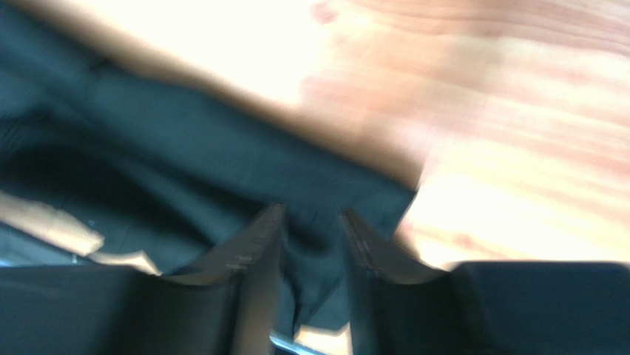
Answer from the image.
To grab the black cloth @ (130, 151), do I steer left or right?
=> Confirmed: left.
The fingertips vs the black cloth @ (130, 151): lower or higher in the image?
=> In the image, the fingertips appear lower than the black cloth @ (130, 151).
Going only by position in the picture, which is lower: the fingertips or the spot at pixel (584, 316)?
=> The spot at pixel (584, 316) is lower in the picture.
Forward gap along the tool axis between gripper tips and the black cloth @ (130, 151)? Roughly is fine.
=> 0.09 metres along the approach axis.
